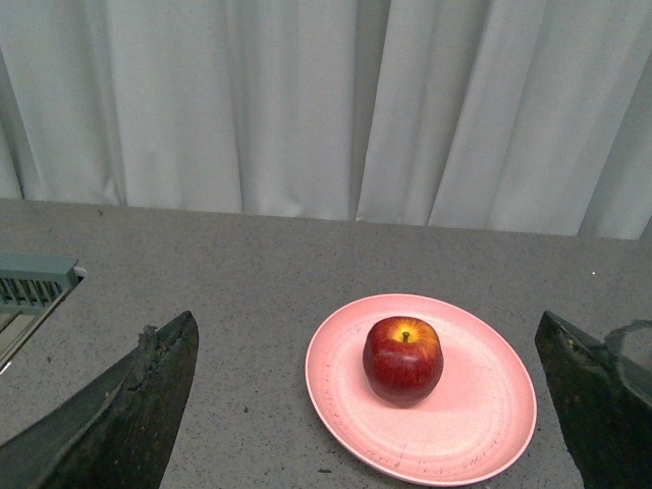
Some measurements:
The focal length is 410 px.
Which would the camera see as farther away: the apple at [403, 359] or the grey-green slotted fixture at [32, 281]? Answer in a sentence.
Of the apple at [403, 359] and the grey-green slotted fixture at [32, 281], the one farther from the camera is the grey-green slotted fixture.
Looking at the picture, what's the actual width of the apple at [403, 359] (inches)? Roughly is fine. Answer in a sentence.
The apple at [403, 359] measures 3 inches across.
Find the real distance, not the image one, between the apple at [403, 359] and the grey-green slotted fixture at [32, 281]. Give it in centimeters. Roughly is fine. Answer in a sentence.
The real-world distance between the apple at [403, 359] and the grey-green slotted fixture at [32, 281] is approximately 52 centimeters.
